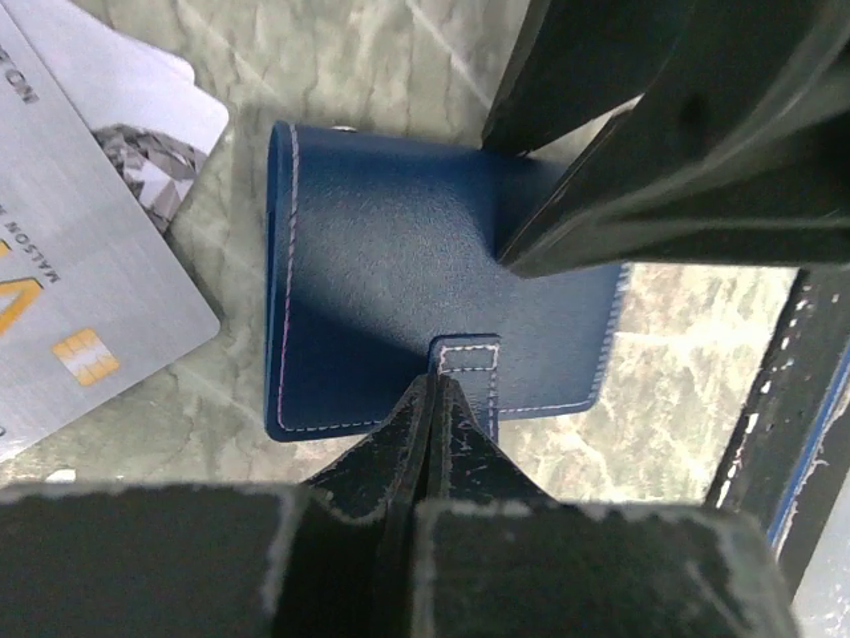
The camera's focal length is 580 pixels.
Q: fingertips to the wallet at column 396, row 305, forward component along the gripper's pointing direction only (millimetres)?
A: 12 millimetres in the pointing direction.
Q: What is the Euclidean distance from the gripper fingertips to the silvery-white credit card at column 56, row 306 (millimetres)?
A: Something like 87 millimetres.
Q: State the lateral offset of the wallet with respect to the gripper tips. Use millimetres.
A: It's 10 millimetres to the left.
